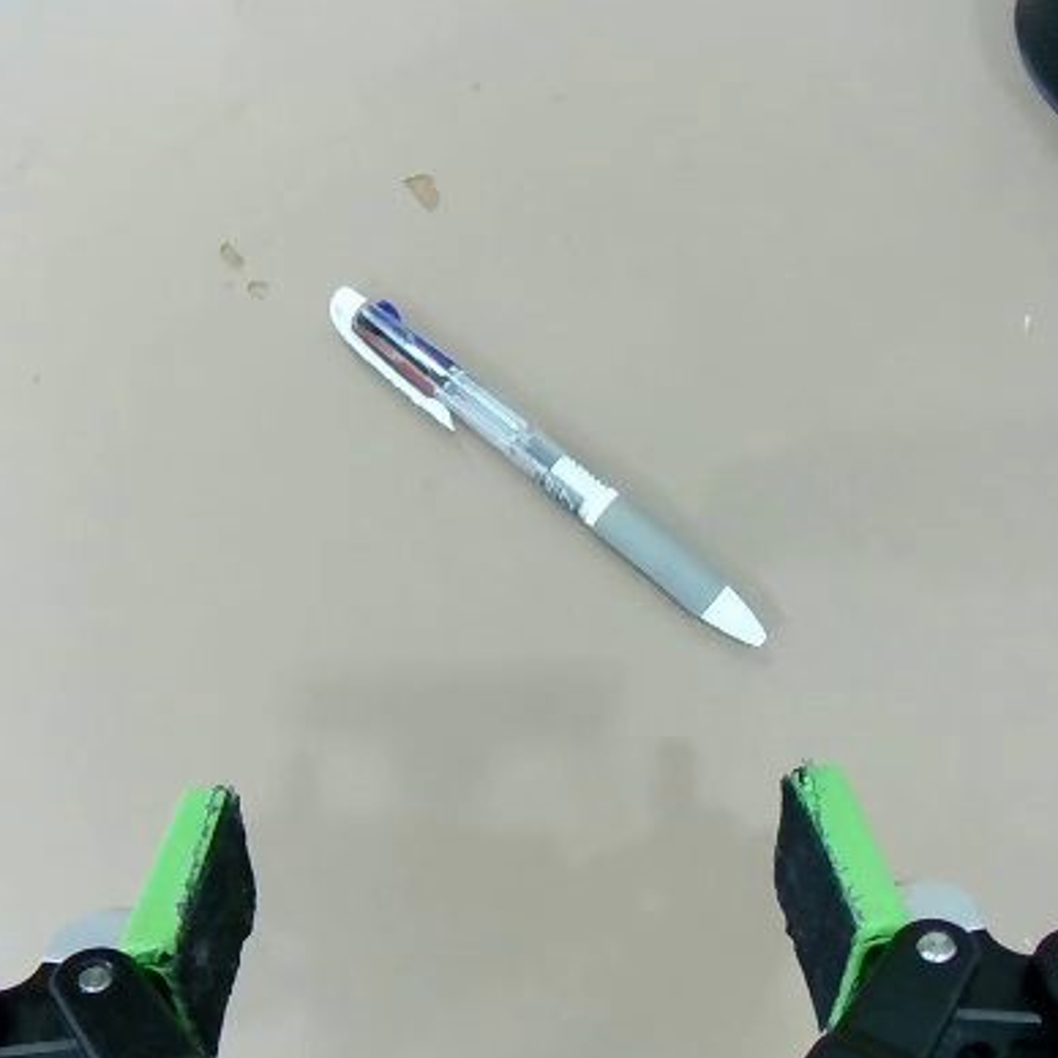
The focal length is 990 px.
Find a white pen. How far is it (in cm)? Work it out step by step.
Pixel: (543, 467)
Edge pixels: (333, 296), (756, 645)
Apparent span = √((756 − 333)² + (645 − 296)²) = 548 px
True span ≈ 14.1 cm
Depth = focal length × true span ÷ apparent span = 990 × 14.1 ÷ 548 = 25.5 cm
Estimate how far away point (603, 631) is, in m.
0.244
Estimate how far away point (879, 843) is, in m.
0.228
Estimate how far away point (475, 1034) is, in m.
0.237
